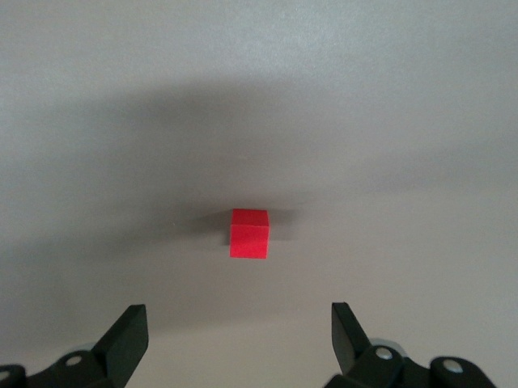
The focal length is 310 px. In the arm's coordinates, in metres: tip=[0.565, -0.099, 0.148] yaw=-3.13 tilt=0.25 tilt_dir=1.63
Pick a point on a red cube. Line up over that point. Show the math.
Red cube: at (251, 224)
Where the gripper would land: (245, 200)
Offset right in the picture ≈ 0.005 m
Offset up in the picture ≈ -0.011 m
Picture right, in the arm's axes = (cos(yaw), sin(yaw)) = (cos(-3.13), sin(-3.13)) = (-1.000, -0.012)
Picture up, in the arm's axes = (-sin(yaw), cos(yaw)) = (0.012, -1.000)
Move = offset right * picture right + offset up * picture up = 0.005 * (-1.000, -0.012) + (-0.011) * (0.012, -1.000) = (-0.005, 0.011) m
New position = tip + move = (0.565, -0.099) + (-0.005, 0.011) = (0.560, -0.088) m
Distance to move = sqrt((-0.005)^2 + 0.011^2) = 0.012 m
Lined up before the move (within 0.02 m)? 0.012 < 0.02, so yes
